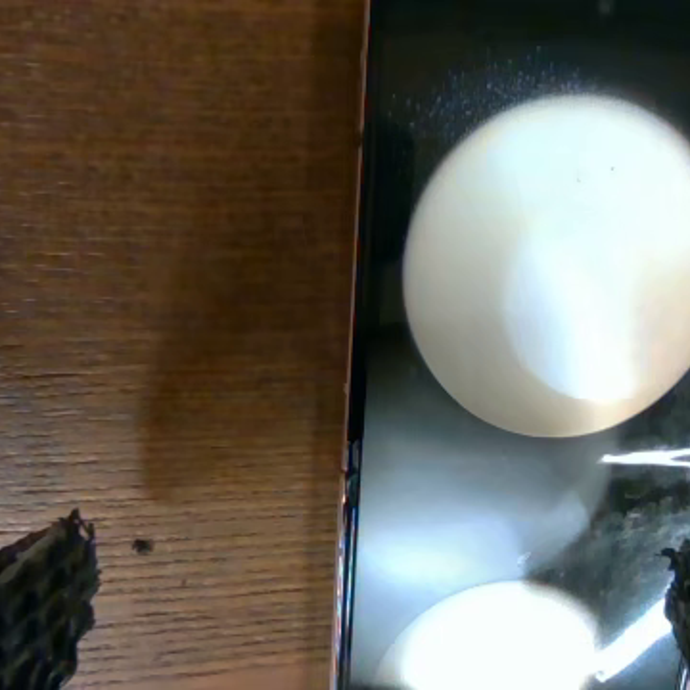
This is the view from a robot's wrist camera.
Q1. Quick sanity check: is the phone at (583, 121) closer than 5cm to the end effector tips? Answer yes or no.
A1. no

